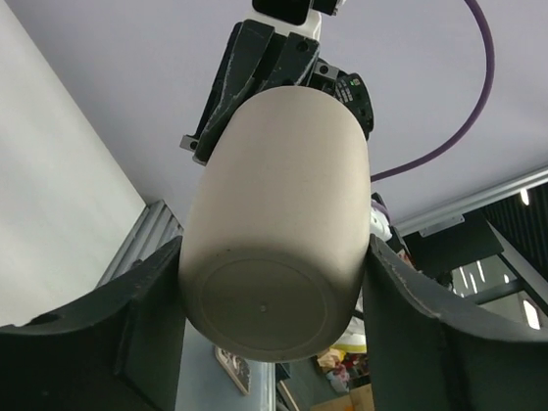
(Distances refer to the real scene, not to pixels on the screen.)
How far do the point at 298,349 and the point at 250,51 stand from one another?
183 mm

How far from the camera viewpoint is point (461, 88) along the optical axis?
75.0 centimetres

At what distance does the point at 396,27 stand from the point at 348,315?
0.704m

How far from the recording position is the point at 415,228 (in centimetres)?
90.3

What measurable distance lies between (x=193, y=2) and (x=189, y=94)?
0.167 metres

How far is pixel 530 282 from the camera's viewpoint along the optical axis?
4.109 m

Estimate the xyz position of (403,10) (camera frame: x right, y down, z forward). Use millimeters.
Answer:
(231, -350, 673)

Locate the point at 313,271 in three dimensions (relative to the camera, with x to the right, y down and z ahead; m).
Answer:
(0.011, 0.018, 0.106)

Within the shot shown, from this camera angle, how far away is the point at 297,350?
0.124 m

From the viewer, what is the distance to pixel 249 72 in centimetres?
22.7

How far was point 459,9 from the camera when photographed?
67.3 centimetres

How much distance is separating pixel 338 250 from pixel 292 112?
0.211ft

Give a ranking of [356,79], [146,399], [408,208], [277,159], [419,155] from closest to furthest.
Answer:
[146,399] → [277,159] → [356,79] → [419,155] → [408,208]

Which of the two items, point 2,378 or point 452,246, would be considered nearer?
point 2,378

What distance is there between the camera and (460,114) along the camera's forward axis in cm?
77.6

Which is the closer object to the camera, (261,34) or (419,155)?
(261,34)

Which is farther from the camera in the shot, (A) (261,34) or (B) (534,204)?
(B) (534,204)

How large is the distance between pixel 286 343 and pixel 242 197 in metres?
0.049

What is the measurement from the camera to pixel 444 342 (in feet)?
0.223

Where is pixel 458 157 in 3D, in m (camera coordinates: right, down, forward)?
(0.401, -0.106, 0.830)

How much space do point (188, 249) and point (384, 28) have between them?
0.705m

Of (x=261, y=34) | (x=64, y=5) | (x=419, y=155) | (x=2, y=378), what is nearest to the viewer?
(x=2, y=378)

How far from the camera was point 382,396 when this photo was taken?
0.109 meters
